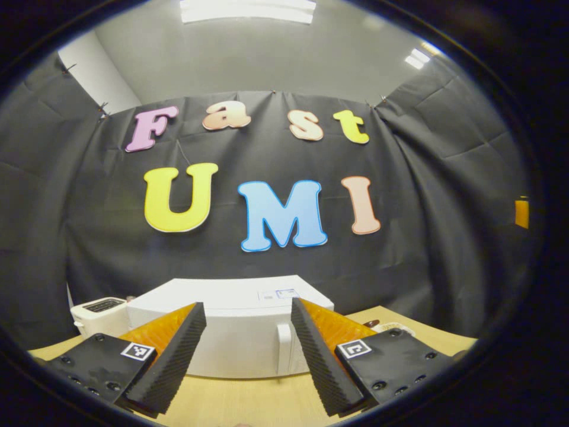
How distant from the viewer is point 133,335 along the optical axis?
0.198 ft

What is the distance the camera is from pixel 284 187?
2.664 ft

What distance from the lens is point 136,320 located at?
0.23m

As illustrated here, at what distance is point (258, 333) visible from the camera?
0.28 meters

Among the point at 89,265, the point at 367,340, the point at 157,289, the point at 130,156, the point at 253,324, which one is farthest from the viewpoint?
the point at 130,156

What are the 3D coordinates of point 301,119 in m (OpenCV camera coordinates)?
(0.122, -0.606, 0.966)

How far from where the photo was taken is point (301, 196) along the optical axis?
0.81 metres

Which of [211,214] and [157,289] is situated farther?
[211,214]

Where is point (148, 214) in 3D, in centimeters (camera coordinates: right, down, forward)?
(-55.7, 0.2, 63.6)

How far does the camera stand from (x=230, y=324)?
0.907ft

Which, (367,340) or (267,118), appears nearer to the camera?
(367,340)

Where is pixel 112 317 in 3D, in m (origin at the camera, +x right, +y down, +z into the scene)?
(-0.498, 0.372, 0.305)

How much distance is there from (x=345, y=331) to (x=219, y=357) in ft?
1.10

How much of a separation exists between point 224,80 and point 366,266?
8.594 ft

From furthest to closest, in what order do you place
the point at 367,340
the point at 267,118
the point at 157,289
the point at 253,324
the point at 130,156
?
the point at 267,118 → the point at 130,156 → the point at 157,289 → the point at 253,324 → the point at 367,340

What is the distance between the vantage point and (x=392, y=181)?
94.5cm

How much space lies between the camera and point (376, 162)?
0.97 metres

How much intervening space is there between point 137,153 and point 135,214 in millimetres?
399

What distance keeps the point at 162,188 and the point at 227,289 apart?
1.858ft

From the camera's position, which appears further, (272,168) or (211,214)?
(272,168)

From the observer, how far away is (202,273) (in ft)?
2.10

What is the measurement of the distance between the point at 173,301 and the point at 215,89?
2696mm

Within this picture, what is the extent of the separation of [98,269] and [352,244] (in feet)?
3.80
